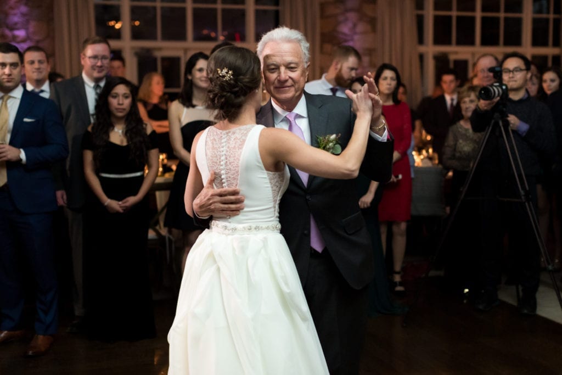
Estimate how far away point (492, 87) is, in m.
4.25
